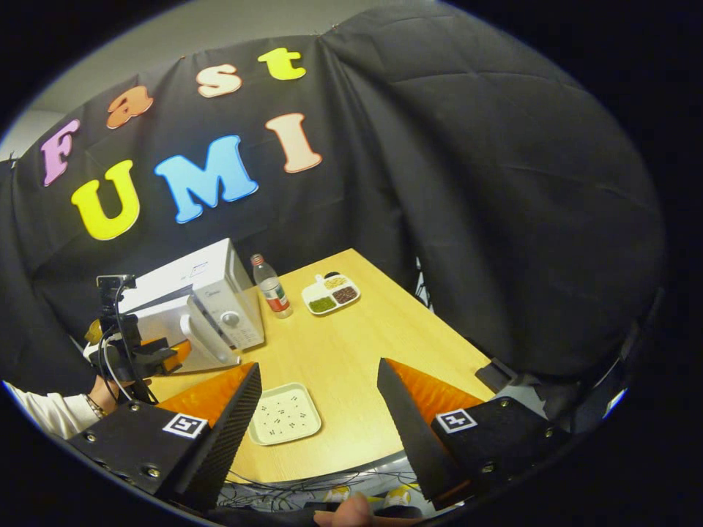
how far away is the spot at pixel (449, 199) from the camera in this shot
Close to 681 mm.
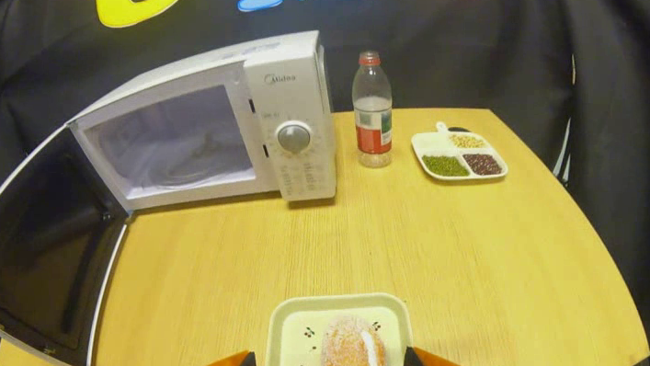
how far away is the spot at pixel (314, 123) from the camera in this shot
Close to 355 mm.
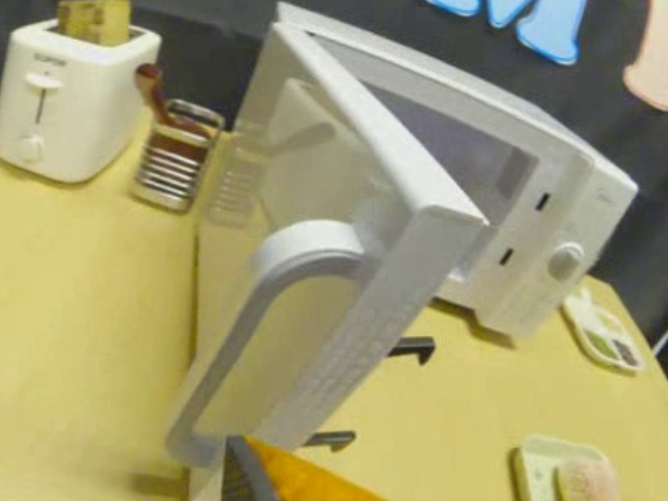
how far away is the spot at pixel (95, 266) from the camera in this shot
Close to 456 mm.
